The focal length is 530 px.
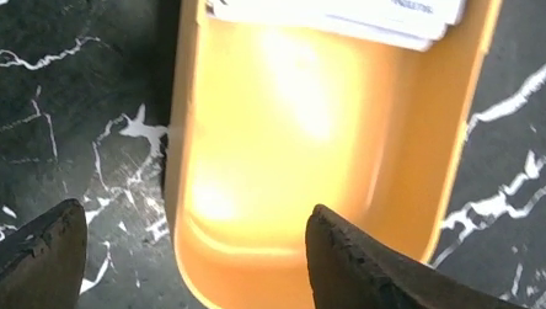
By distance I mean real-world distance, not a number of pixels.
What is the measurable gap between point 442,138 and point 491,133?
2.51 inches

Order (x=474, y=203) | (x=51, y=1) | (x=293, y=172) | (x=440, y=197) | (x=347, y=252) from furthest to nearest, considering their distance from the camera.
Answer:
(x=474, y=203), (x=293, y=172), (x=440, y=197), (x=51, y=1), (x=347, y=252)

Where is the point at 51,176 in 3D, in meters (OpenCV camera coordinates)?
(-0.089, 0.009, 0.203)

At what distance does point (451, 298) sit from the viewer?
0.283 ft

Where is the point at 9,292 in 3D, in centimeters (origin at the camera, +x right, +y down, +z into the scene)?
(-4.5, 2.4, 8.6)

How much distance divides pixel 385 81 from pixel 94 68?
4.59 inches

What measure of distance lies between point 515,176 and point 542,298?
7.7 cm

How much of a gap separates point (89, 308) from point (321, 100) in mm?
135

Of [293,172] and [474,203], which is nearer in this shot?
[293,172]

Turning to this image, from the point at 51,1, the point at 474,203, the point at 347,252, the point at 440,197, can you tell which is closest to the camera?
the point at 347,252

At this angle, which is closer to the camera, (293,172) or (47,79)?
(47,79)

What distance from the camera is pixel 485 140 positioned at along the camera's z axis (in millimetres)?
257

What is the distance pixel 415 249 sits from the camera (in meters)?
0.216

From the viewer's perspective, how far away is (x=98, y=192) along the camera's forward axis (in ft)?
0.692

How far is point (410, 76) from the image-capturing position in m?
0.219

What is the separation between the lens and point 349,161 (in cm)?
23.1

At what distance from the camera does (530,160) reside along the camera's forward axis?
0.879 feet

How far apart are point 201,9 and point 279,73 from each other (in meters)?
0.062

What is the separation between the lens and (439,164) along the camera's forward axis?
206 mm

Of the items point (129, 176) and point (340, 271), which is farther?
point (129, 176)

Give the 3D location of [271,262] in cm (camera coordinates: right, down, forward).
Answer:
(-0.1, 4.6, 22.9)

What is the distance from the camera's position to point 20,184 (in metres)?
0.200

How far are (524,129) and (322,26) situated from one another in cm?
12.8
